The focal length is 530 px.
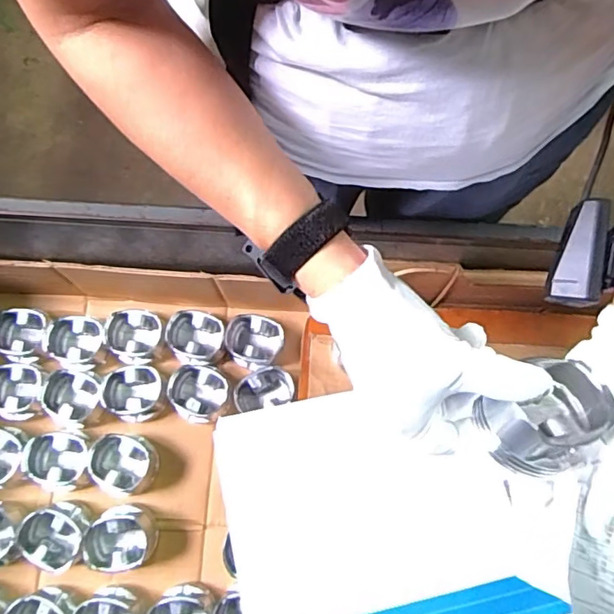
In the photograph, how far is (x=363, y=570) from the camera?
56.8 cm

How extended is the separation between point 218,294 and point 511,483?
1.353ft

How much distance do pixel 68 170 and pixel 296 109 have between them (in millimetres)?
1102

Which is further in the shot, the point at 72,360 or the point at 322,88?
the point at 72,360

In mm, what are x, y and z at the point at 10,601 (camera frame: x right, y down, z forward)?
(-350, 347, 618)

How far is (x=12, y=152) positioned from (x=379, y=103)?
124.2 centimetres

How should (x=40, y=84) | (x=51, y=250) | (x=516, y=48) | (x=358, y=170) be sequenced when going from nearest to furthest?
(x=516, y=48) → (x=358, y=170) → (x=51, y=250) → (x=40, y=84)

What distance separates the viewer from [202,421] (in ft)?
2.240

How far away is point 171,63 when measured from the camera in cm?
30.3

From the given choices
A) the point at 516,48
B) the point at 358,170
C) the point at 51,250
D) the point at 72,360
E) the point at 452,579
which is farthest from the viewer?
the point at 72,360

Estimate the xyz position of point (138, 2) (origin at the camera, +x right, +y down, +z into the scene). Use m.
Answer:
(-0.096, -0.174, 0.307)

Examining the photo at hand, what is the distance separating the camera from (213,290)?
681mm

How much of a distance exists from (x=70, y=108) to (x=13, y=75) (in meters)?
0.205

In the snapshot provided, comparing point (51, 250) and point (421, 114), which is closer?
point (421, 114)

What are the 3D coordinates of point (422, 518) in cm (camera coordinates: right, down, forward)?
(12.9, 23.5, 58.6)

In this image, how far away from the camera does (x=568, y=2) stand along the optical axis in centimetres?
29.1

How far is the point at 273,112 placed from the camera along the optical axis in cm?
36.9

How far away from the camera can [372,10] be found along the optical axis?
0.804 ft

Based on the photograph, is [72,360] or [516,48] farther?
[72,360]

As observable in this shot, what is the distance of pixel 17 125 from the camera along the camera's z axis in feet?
4.330

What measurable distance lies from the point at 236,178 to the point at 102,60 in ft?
0.311

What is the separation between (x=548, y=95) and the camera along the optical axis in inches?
13.08

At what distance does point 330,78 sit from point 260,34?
0.049 m
